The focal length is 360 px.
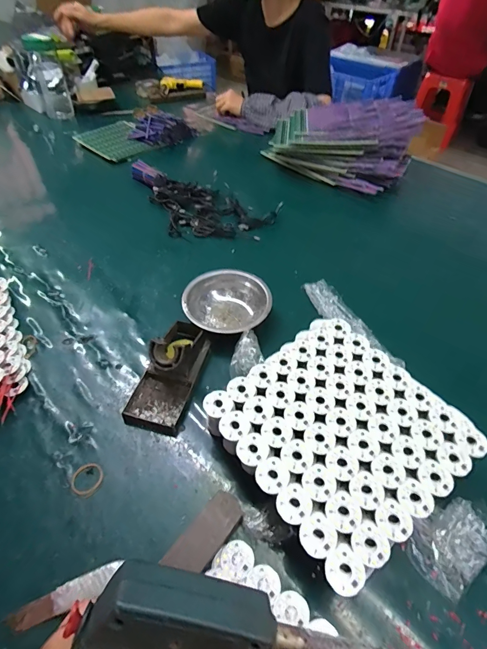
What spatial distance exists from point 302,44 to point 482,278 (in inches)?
31.38

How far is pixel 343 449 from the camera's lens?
362mm

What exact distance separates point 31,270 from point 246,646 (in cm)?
62.4

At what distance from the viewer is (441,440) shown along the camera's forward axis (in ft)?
1.21

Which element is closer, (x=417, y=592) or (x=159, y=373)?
(x=417, y=592)

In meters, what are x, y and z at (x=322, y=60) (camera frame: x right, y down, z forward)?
(0.225, -0.748, 1.021)

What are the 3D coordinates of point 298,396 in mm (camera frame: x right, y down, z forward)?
(61, 79, 401)

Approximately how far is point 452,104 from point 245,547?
281.2cm

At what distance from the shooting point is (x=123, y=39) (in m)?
1.25

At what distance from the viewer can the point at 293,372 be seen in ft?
1.38

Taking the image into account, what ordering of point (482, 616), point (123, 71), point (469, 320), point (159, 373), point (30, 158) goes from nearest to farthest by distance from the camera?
1. point (482, 616)
2. point (159, 373)
3. point (469, 320)
4. point (123, 71)
5. point (30, 158)

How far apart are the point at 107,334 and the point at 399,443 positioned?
0.41 meters

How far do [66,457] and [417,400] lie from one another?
393mm

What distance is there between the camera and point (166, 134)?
3.073 feet

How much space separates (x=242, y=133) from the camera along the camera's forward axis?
3.453ft

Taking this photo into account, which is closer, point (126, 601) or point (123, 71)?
point (126, 601)

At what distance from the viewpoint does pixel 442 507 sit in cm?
37.8

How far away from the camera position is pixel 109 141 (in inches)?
37.25

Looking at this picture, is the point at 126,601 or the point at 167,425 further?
the point at 167,425

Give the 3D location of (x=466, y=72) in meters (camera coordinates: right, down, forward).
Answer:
(1.334, -1.508, 2.155)

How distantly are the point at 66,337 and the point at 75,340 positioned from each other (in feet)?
0.05

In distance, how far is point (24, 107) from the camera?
1.11 meters

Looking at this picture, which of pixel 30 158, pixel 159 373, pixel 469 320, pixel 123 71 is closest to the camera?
pixel 159 373
